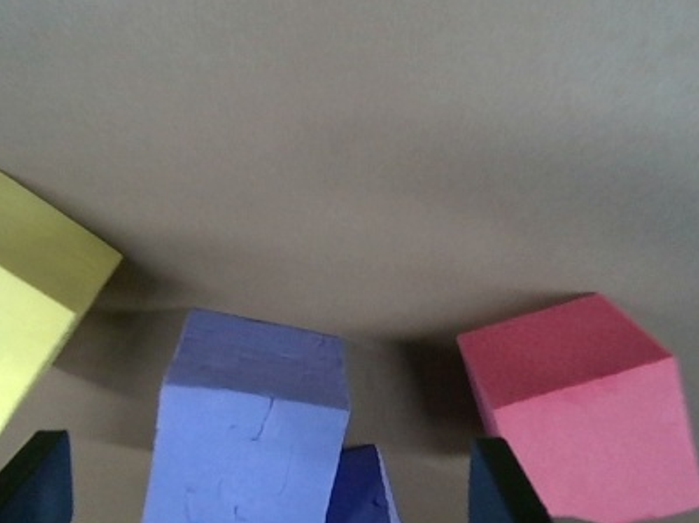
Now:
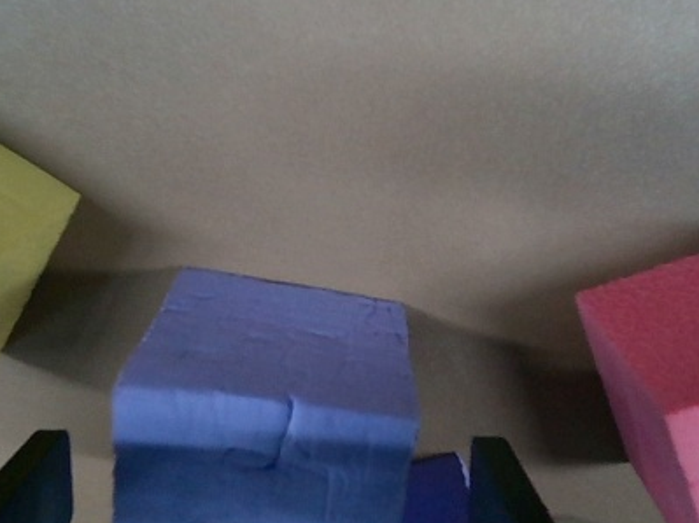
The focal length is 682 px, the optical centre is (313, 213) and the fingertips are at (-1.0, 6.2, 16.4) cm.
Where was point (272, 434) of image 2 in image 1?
[258, 418]
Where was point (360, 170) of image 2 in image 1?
[316, 247]
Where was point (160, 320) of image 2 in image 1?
[183, 344]
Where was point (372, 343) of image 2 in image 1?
[321, 363]
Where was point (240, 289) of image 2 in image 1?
[233, 325]
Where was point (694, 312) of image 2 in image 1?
[524, 347]
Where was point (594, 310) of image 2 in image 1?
[466, 346]
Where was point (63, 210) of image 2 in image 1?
[111, 266]
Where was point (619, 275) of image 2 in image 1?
[484, 324]
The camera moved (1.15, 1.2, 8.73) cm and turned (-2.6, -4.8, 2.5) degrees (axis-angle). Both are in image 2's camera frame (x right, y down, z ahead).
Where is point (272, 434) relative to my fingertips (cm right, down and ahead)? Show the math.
Same point in image 1: (258, 418)
Lens distortion: small
With the camera's turn undone = (258, 418) rotated by (2.6, 4.8, -2.5) degrees = (324, 385)
Shift in x = 324 - 272 = 52 px
Pixels from centre = 324 - 313 = 11 px
Depth = (focal length * move right - pixels from centre * move ahead) / shift = (682 * 1.15 - 11 * 8.73) / 52 = (784.3 - 96.03) / 52 = 688.27 / 52 = 13.2 cm
Right of the camera = (x - centre x) * depth / focal length = (272 - 313) * 13.2 / 682 = -0.8 cm
Down from the camera = (y - centre y) * depth / focal length = (434 - 213) * 13.2 / 682 = 4.3 cm
From the fingertips = (right, down, depth) - fingertips = (-0.8, 4.3, 13.2) - (-1.0, 6.2, 16.4) = (0.2, -1.9, -3.2) cm
Would the fingertips close on that exact spot? no
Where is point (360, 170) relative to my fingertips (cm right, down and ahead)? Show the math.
Same point in image 1: (316, 247)
Lens distortion: small
With the camera's turn undone = (316, 247) rotated by (2.6, 4.8, -2.5) degrees = (374, 215)
Shift in y = 215 - 170 = 45 px
Pixels from centre = 215 - 213 = 2 px
Depth = (focal length * move down - pixels from centre * move ahead) / shift = (682 * 1.2 - 2 * 8.73) / 45 = (818.4 - 17.46) / 45 = 800.94 / 45 = 17.8 cm
Right of the camera = (x - centre x) * depth / focal length = (360 - 313) * 17.8 / 682 = 1.2 cm
Down from the camera = (y - centre y) * depth / focal length = (170 - 213) * 17.8 / 682 = -1.1 cm
From the fingertips = (right, down, depth) - fingertips = (1.2, -1.1, 17.8) - (-1.0, 6.2, 16.4) = (2.2, -7.3, 1.4) cm
Would the fingertips close on that exact spot? no
